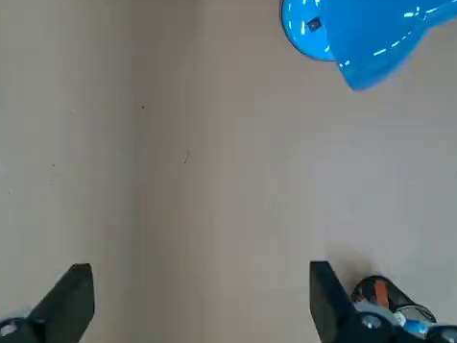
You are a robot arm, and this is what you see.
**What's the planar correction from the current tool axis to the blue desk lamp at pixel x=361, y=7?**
Right by 9.9 centimeters / up by 12.8 centimeters.

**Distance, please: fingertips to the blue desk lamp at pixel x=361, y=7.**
19.4 centimeters.

